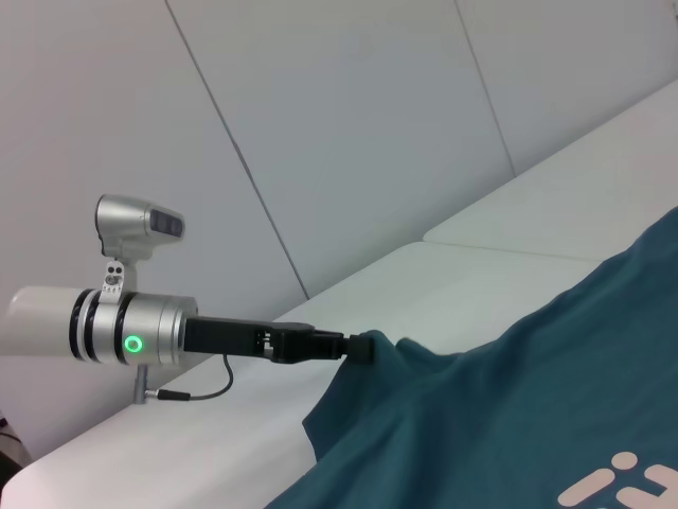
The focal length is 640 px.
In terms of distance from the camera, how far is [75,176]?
78.3 cm

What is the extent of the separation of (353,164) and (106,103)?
0.332 metres

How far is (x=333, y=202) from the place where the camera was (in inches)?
36.00

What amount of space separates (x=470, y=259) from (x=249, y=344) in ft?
1.166

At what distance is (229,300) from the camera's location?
88.7 centimetres

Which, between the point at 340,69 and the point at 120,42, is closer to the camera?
the point at 120,42

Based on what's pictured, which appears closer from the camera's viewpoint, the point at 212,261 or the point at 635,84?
the point at 212,261

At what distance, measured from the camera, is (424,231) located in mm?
970

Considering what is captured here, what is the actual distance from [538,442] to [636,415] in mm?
60

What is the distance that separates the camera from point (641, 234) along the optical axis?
599mm

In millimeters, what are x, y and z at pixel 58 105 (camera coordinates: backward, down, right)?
(-761, -179, -336)

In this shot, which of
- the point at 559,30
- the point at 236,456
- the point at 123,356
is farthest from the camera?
the point at 559,30

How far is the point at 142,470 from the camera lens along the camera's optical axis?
0.623 m

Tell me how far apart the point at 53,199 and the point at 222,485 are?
43.2 cm

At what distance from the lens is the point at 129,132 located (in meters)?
0.796

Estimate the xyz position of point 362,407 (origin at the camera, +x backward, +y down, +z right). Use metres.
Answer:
(-0.516, 0.120, 0.014)

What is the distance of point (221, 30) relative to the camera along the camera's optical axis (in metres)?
0.814

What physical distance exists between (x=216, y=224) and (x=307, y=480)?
473 mm

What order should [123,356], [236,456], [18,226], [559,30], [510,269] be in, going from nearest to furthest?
1. [123,356]
2. [236,456]
3. [510,269]
4. [18,226]
5. [559,30]

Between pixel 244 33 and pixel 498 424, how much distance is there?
1.990 ft

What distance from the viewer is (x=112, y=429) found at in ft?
2.471

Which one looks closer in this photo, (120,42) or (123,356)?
(123,356)

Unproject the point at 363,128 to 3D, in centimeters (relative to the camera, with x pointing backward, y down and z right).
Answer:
(-91.0, -18.3, 2.6)
